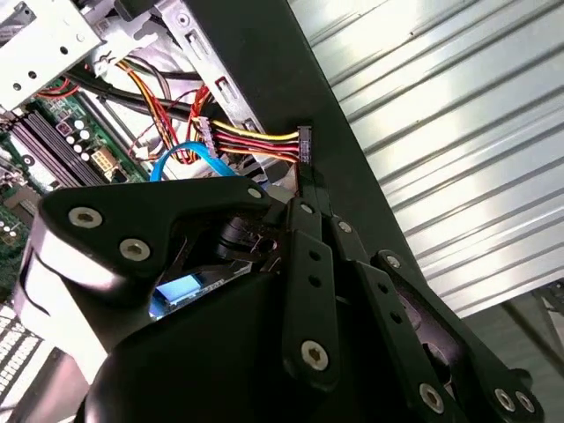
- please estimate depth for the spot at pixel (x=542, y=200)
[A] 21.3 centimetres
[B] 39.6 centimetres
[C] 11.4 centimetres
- B
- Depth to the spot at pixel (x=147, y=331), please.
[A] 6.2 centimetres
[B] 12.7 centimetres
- A
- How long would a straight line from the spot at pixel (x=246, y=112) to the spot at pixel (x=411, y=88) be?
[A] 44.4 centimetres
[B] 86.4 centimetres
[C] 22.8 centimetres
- C
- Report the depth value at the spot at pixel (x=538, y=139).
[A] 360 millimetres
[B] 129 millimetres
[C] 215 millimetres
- A
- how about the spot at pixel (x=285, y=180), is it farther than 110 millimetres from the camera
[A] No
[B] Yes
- B
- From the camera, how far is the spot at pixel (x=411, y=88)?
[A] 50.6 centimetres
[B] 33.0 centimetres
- B
